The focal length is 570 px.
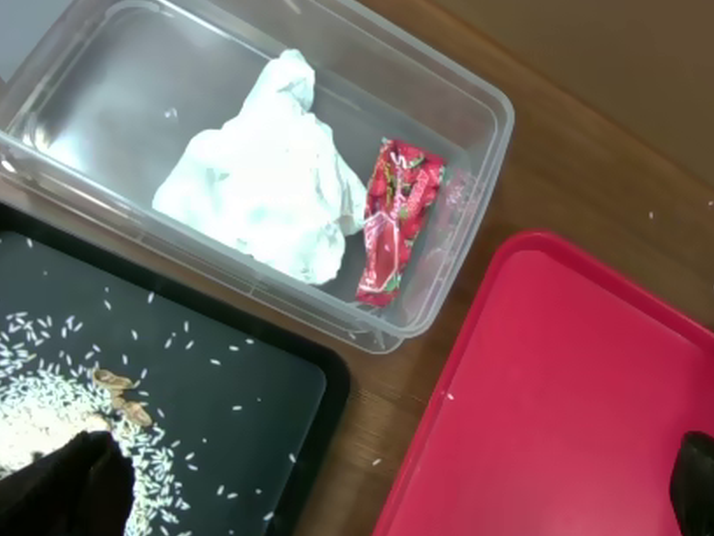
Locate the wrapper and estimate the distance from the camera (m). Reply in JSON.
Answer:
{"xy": [399, 216], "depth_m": 0.445}

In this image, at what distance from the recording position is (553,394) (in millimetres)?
459

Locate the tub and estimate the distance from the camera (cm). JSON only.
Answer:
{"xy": [489, 111], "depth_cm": 38.7}

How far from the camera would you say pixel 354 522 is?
40.6 cm

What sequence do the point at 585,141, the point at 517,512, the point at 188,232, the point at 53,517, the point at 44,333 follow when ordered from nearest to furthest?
the point at 53,517 < the point at 188,232 < the point at 44,333 < the point at 517,512 < the point at 585,141

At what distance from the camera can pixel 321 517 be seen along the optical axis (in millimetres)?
402

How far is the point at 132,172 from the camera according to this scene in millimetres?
418

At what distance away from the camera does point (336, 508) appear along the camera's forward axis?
15.98 inches

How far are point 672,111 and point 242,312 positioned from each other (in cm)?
41.3

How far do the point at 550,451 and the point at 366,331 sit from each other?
0.182m

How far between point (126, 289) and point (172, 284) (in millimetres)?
30

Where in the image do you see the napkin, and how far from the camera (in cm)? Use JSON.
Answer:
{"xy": [261, 181], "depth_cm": 40.0}

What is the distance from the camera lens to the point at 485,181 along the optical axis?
37.2cm

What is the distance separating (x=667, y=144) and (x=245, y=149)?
39.9cm

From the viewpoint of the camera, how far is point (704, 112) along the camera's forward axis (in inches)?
18.69

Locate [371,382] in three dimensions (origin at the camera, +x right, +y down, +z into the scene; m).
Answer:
(0.012, 0.086, 0.429)

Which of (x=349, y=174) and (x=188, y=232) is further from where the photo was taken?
(x=349, y=174)

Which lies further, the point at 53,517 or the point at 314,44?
the point at 314,44

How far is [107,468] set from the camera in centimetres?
9.3

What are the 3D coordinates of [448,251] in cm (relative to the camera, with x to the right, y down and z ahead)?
(6.1, -1.1, 37.0)
